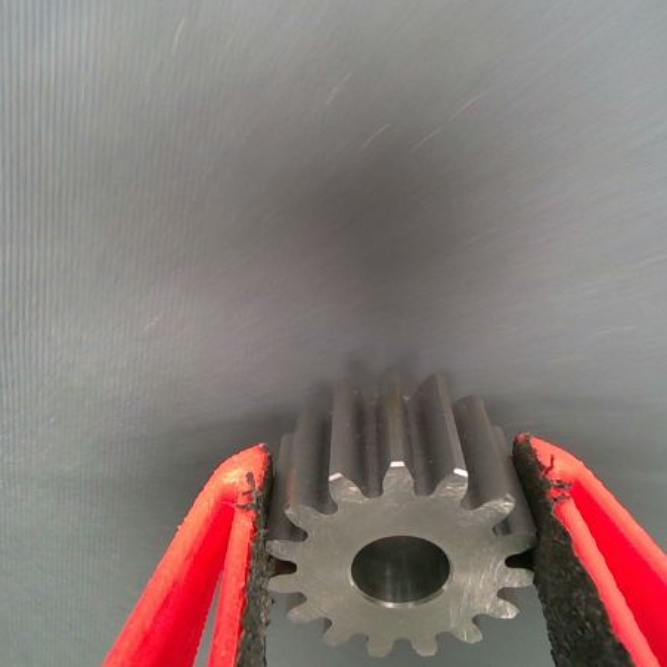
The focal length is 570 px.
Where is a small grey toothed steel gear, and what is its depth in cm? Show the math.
Pixel: (399, 511)
Edge pixels: (269, 526), (527, 508)
Span in pixels = √((527 − 269)² + (526 − 508)²) = 259 px
Real span ≈ 3.7 cm
Depth = focal length × real span / span in pixels = 570 × 3.7 / 259 = 8.1 cm
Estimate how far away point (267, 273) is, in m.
0.105
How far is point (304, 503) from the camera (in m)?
0.078
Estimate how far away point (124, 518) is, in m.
0.130
